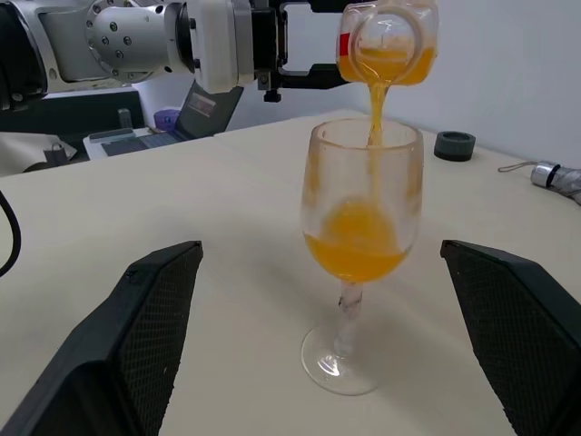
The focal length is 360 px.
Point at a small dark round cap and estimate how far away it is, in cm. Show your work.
Pixel: (453, 143)
Endpoints: (435, 143), (473, 149)
Span in pixels = √((473 - 435)² + (149 - 143)²) = 38 px
Actual span ≈ 6.3 cm
Depth = focal length × actual span / span in pixels = 360 × 6.3 / 38 = 59.7 cm
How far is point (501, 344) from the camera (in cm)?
7.6
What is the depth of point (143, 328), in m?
0.066
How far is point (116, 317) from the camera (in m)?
0.064
